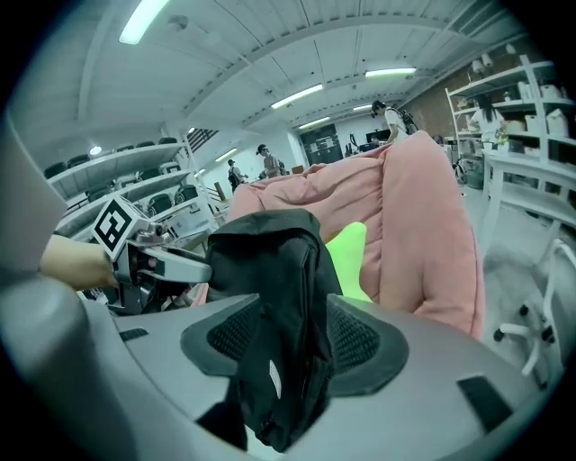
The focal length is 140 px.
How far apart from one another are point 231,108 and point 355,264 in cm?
408.1

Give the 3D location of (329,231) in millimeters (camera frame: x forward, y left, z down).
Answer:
(335, -103, 7)

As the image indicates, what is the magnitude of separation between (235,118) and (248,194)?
417.7 centimetres

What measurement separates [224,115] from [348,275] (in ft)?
14.03

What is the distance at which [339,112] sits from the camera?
4.04 m

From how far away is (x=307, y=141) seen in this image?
504.6 cm

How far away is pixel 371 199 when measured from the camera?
285mm

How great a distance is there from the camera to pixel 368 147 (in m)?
1.78

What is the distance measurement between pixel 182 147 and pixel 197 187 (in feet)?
2.36

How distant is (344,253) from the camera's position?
253mm

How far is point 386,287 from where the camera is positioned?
0.746 feet

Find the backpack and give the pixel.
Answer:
[269,270]

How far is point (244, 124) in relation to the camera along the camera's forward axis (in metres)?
3.47

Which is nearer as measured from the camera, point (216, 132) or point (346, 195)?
point (346, 195)

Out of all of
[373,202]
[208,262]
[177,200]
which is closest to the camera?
[208,262]

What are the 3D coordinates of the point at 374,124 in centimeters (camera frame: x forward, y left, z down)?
(436.7, -364.7, -445.8)

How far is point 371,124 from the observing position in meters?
4.41
